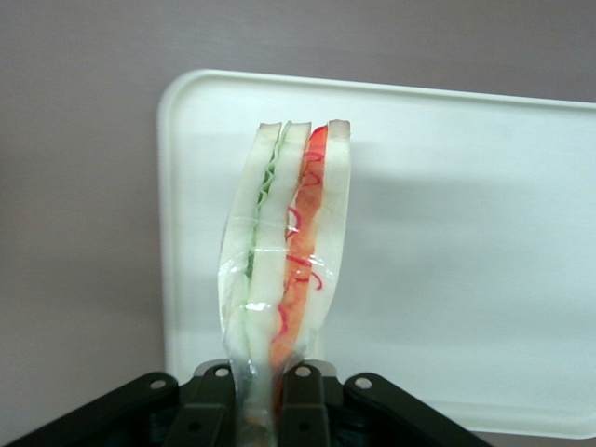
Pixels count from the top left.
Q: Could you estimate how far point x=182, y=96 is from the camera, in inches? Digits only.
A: 9.5
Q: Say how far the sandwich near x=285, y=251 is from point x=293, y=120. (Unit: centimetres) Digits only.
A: 14.1
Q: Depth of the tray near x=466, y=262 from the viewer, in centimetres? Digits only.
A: 27.2
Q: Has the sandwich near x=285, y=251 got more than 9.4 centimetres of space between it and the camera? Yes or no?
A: Yes
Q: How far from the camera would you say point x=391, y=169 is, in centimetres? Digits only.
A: 25.3
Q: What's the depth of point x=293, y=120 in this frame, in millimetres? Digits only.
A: 243
